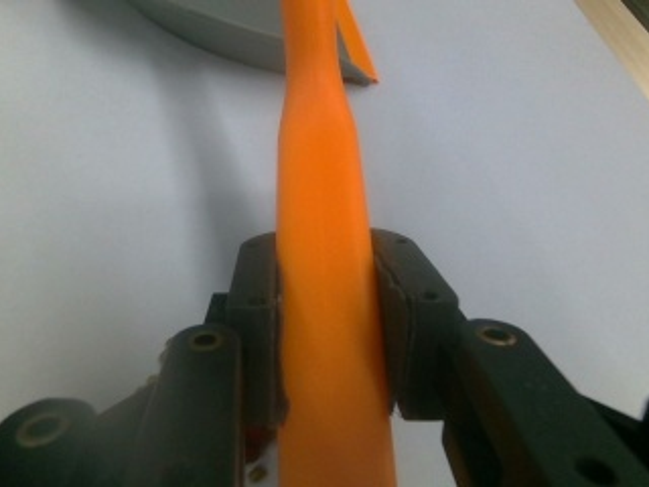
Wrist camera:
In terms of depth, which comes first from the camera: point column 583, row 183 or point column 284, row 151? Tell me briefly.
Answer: Going with point column 284, row 151.
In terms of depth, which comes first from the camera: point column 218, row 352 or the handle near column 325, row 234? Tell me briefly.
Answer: Going with point column 218, row 352.
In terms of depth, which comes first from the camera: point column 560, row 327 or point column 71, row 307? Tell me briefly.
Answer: Going with point column 71, row 307.
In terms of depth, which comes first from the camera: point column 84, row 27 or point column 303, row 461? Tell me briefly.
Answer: Going with point column 303, row 461.
